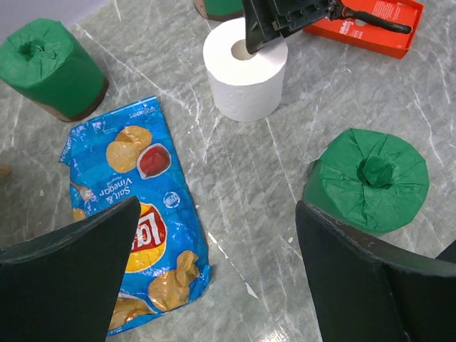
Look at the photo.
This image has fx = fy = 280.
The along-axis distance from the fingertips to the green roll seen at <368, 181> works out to 12cm.
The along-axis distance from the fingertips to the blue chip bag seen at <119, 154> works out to 21cm.
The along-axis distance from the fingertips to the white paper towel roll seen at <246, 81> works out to 23cm.
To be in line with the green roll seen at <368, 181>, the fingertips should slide 17cm right.
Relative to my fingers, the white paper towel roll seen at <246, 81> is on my right.
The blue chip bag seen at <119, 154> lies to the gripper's left.
